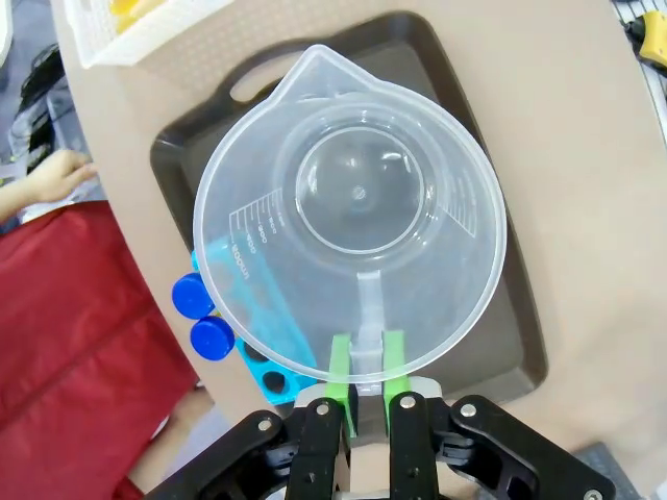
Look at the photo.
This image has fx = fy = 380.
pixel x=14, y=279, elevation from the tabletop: 10 cm
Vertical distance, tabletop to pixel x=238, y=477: 28 cm
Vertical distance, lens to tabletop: 35 cm
